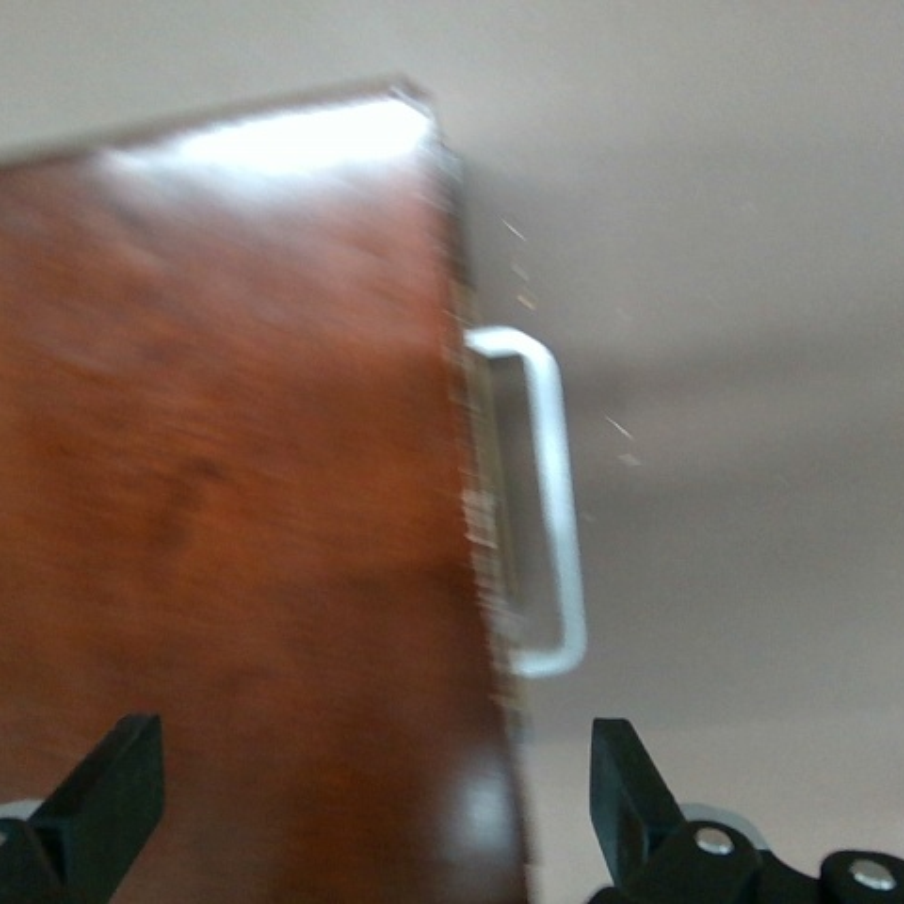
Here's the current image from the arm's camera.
(1) To center the gripper on the handle near (558, 526), go left or right?
Solution: Right
(2) Along the gripper's pointing direction, how far is the fingertip plane from the handle near (558, 526)? Measure in centimetres. No need to be exact.
Solution: Approx. 33 cm
